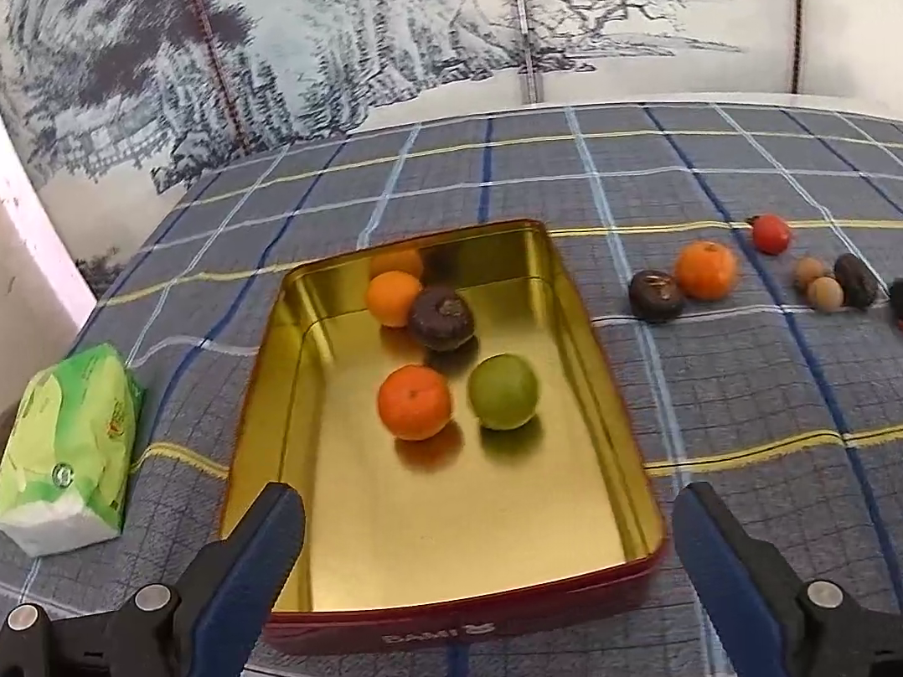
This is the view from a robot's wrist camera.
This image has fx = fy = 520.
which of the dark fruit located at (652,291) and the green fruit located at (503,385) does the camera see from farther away dark fruit
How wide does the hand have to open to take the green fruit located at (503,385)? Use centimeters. 3.5
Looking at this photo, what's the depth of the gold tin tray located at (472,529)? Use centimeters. 23.1
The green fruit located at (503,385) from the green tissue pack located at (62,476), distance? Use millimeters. 271
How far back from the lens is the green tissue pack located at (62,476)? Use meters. 0.223
